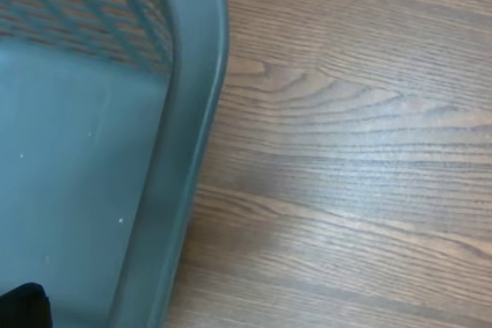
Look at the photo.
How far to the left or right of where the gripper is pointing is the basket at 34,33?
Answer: 20.4 cm left.
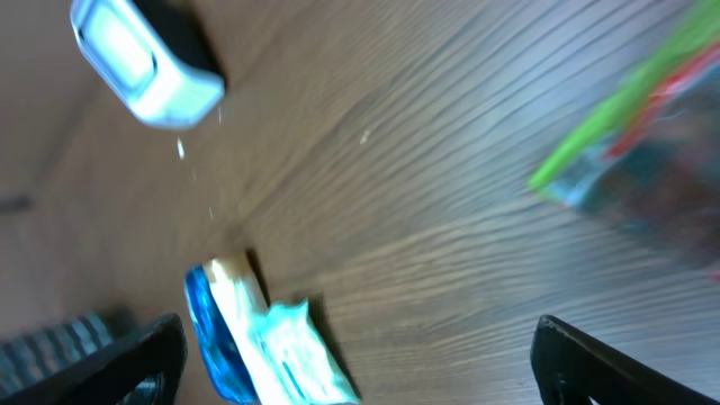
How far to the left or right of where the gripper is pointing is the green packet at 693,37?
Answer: 17.5 cm right.
